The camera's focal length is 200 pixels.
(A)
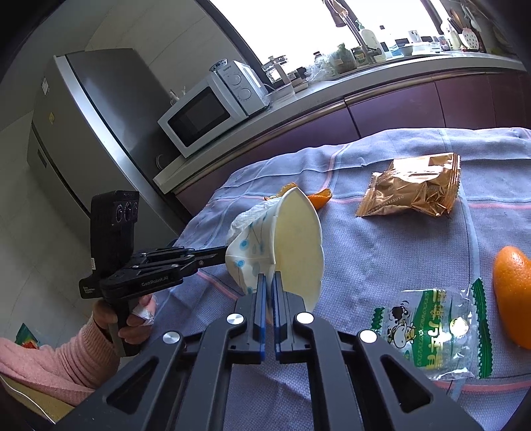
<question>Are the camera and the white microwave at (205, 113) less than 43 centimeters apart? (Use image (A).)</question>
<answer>No</answer>
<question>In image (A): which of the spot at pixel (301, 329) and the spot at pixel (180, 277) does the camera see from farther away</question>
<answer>spot at pixel (180, 277)</answer>
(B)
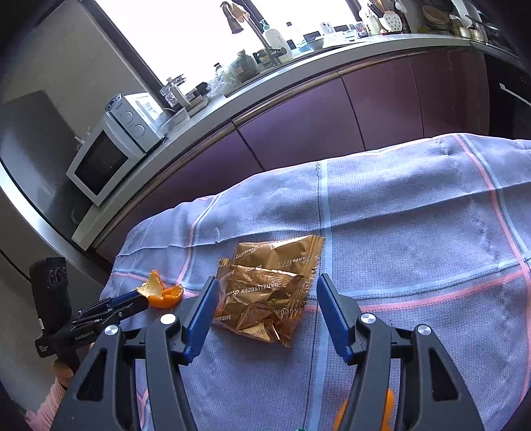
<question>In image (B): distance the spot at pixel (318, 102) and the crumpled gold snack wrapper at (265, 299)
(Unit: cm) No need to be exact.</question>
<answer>55</answer>
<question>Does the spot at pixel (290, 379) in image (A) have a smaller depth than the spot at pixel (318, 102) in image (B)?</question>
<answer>Yes</answer>
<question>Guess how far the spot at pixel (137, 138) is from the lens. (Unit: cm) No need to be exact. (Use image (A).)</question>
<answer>72</answer>
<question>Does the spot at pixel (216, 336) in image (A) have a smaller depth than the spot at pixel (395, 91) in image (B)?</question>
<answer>Yes</answer>
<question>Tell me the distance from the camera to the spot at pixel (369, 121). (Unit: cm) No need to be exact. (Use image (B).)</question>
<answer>54</answer>
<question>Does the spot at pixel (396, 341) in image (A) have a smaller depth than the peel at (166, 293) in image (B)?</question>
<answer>Yes</answer>
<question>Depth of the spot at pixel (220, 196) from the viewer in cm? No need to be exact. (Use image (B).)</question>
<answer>29</answer>
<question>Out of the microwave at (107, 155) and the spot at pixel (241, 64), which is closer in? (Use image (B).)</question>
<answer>microwave at (107, 155)</answer>
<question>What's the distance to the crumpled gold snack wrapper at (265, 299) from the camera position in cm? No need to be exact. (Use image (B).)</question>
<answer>13</answer>
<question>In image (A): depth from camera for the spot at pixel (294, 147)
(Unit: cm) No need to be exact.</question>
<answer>60</answer>
